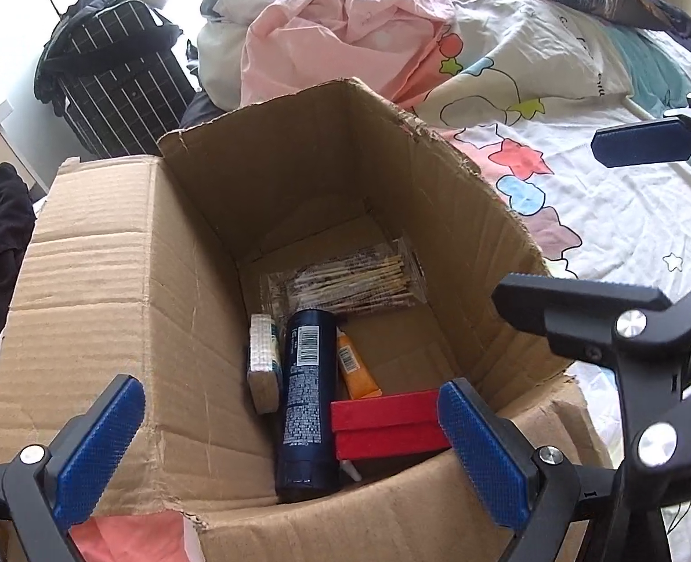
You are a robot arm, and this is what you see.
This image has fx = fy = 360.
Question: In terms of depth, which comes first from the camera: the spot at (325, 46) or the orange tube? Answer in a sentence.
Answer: The spot at (325, 46) and the orange tube differ in depth, and the closer of them is the orange tube.

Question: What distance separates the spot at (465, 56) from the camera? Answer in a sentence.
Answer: In camera coordinates, the spot at (465, 56) has a depth of 446 mm.

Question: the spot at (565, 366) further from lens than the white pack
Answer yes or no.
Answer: No.

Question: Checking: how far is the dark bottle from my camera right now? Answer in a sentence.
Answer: As far as I can tell, the dark bottle is 225 mm from the camera.

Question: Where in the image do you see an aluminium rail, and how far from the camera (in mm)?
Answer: I don't see any aluminium rail in this image.

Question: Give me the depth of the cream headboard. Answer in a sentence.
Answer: I can't find the cream headboard in this picture.

